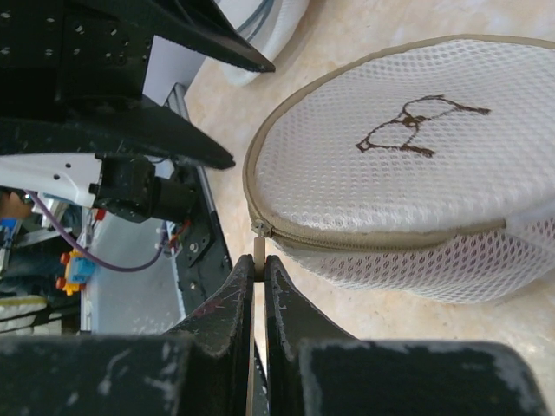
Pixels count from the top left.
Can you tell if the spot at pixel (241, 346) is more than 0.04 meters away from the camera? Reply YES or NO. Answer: YES
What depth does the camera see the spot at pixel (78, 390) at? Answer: Around 0.030 meters
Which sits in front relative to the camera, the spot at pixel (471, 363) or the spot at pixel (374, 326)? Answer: The spot at pixel (471, 363)
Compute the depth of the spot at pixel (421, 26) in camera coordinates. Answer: Around 0.330 meters
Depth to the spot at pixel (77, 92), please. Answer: Around 0.189 meters
